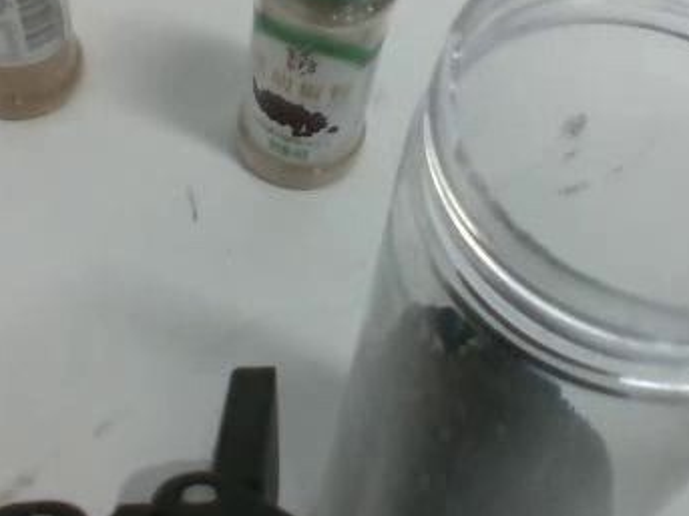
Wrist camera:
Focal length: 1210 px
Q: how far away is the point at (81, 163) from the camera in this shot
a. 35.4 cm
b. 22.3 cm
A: a.
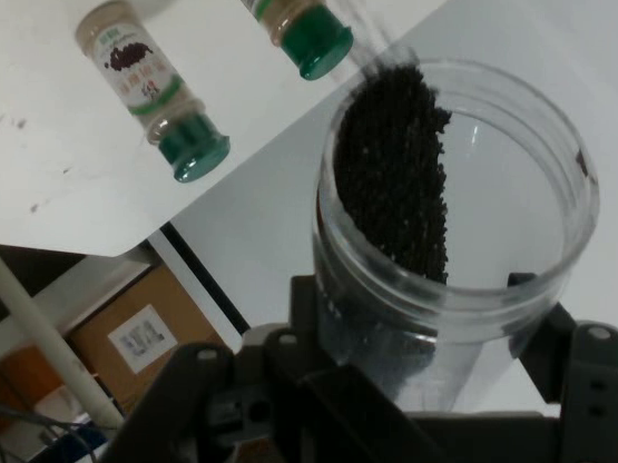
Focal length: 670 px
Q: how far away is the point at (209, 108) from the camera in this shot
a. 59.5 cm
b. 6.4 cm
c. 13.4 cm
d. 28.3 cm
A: a.
